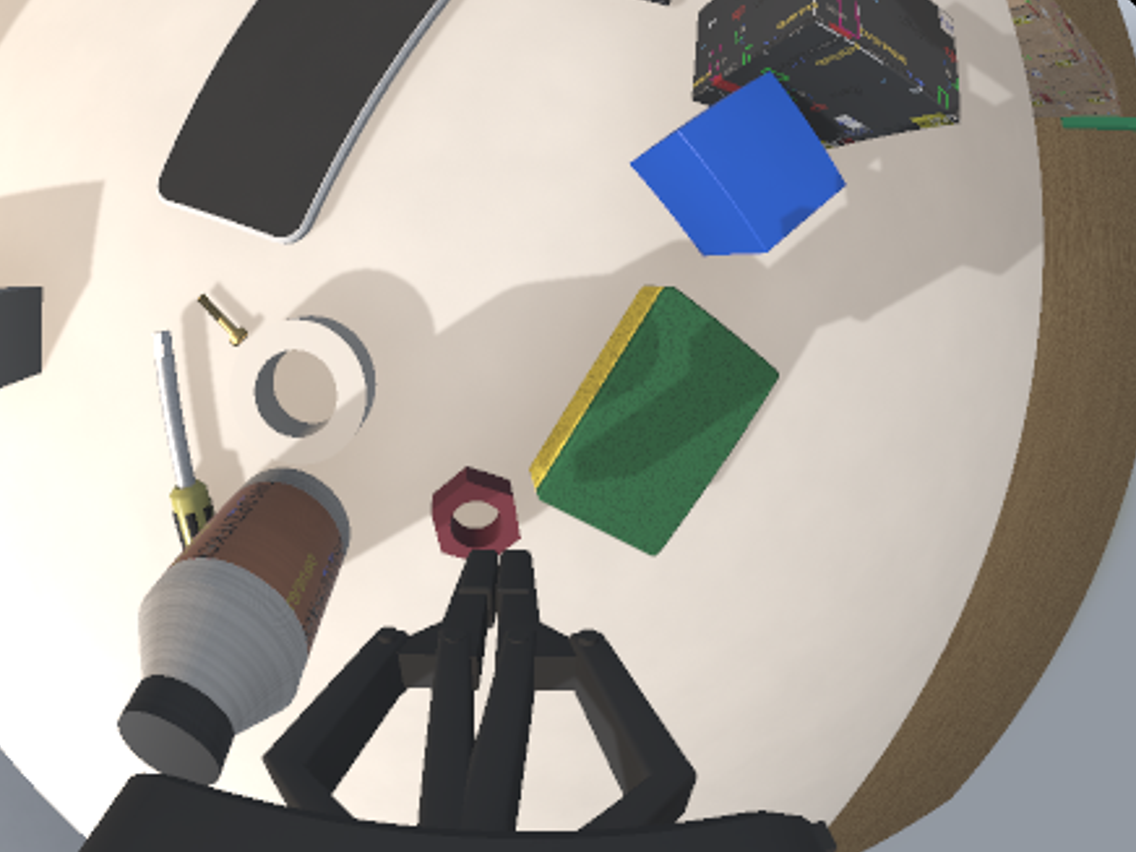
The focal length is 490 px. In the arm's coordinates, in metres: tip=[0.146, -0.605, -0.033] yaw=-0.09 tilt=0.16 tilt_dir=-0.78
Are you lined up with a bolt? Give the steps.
Bolt: at (225, 321)
Spot straight below the gripper: (490, 492)
Error right in the image: about -0.100 m
Error up in the image: about 0.080 m
Image right, in the arm's axes = (cos(yaw), sin(yaw)) = (cos(-0.09), sin(-0.09)) = (0.996, -0.090)
Image up, in the arm's axes = (-sin(yaw), cos(yaw)) = (0.090, 0.996)
Move = error right * image right + error up * image up = -0.100 * (0.996, -0.090) + 0.080 * (0.090, 0.996) = (-0.092, 0.089) m
Target = tip + move = (0.146, -0.605) + (-0.092, 0.089) = (0.054, -0.516) m
Length of the move = sqrt((-0.092)^2 + 0.089^2) = 0.128 m
Lined up (within 0.02 m)? 0.128 >= 0.02, so no
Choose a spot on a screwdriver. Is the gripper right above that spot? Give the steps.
Screwdriver: at (188, 491)
Spot straight below the gripper: (490, 492)
Error right in the image: about -0.126 m
Error up in the image: about 0.016 m
Image right, in the arm's axes = (cos(yaw), sin(yaw)) = (cos(-0.09), sin(-0.09)) = (0.996, -0.090)
Image up, in the arm's axes = (-sin(yaw), cos(yaw)) = (0.090, 0.996)
Move = error right * image right + error up * image up = -0.126 * (0.996, -0.090) + 0.016 * (0.090, 0.996) = (-0.124, 0.027) m
Target = tip + move = (0.146, -0.605) + (-0.124, 0.027) = (0.022, -0.578) m
Length of the move = sqrt((-0.124)^2 + 0.027^2) = 0.127 m
Lined up (within 0.02 m)? 0.127 >= 0.02, so no
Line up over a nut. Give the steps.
Nut: at (467, 535)
Spot straight below the gripper: (490, 492)
Error right in the image: about -0.011 m
Error up in the image: about -0.015 m
Image right, in the arm's axes = (cos(yaw), sin(yaw)) = (cos(-0.09), sin(-0.09)) = (0.996, -0.090)
Image up, in the arm's axes = (-sin(yaw), cos(yaw)) = (0.090, 0.996)
Move = error right * image right + error up * image up = -0.011 * (0.996, -0.090) + (-0.015) * (0.090, 0.996) = (-0.012, -0.014) m
Target = tip + move = (0.146, -0.605) + (-0.012, -0.014) = (0.134, -0.619) m
Length of the move = sqrt((-0.012)^2 + (-0.014)^2) = 0.018 m
Already lined up (within 0.02 m)? 0.018 < 0.02, so yes
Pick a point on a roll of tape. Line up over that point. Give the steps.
Roll of tape: at (264, 402)
Spot straight below the gripper: (490, 492)
Error right in the image: about -0.084 m
Error up in the image: about 0.048 m
Image right, in the arm's axes = (cos(yaw), sin(yaw)) = (cos(-0.09), sin(-0.09)) = (0.996, -0.090)
Image up, in the arm's axes = (-sin(yaw), cos(yaw)) = (0.090, 0.996)
Move = error right * image right + error up * image up = -0.084 * (0.996, -0.090) + 0.048 * (0.090, 0.996) = (-0.079, 0.055) m
Target = tip + move = (0.146, -0.605) + (-0.079, 0.055) = (0.067, -0.550) m
Length of the move = sqrt((-0.079)^2 + 0.055^2) = 0.096 m
Already lined up (within 0.02 m)? 0.096 >= 0.02, so no
